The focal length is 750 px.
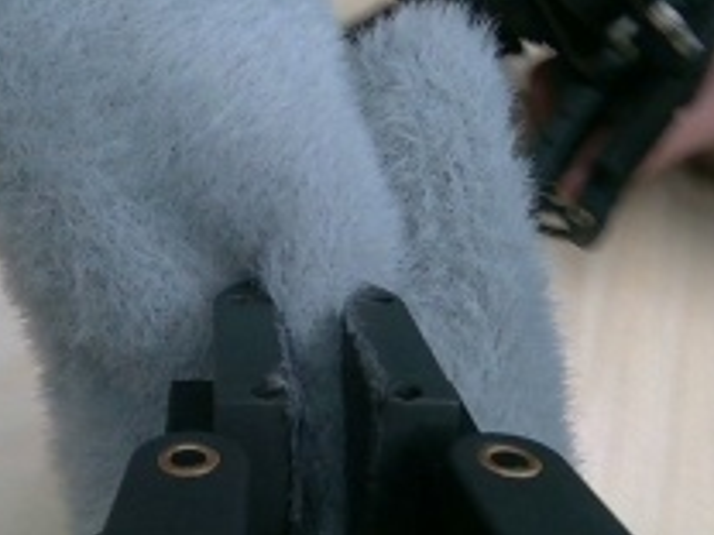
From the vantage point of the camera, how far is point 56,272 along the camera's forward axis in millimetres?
104

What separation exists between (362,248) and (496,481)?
5.3cm

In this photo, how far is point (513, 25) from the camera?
0.918ft

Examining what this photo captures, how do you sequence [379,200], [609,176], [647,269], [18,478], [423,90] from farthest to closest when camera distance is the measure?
[647,269] > [609,176] > [18,478] > [423,90] > [379,200]

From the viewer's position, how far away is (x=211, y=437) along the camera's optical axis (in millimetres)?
74

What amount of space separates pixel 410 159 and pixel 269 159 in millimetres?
37

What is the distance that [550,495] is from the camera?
0.229 ft

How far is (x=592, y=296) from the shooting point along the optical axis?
311mm

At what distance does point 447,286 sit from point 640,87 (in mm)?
152

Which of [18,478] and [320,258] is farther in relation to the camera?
[18,478]

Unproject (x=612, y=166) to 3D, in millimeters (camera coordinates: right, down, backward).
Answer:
(78, -31, -249)

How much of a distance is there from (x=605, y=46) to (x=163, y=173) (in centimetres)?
18.8

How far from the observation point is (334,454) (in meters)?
0.097

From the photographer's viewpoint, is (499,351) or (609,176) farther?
(609,176)

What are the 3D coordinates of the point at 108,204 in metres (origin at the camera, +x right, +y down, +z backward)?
(-0.036, -0.009, -0.103)

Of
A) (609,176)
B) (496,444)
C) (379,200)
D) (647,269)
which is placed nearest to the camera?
(496,444)

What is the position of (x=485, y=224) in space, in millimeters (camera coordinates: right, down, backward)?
(22, -7, -137)

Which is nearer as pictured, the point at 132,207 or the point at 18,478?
the point at 132,207

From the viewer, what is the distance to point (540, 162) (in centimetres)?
25.5

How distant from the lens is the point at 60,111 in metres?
0.100

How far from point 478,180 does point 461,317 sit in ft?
0.092

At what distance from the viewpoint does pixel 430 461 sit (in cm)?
8.1
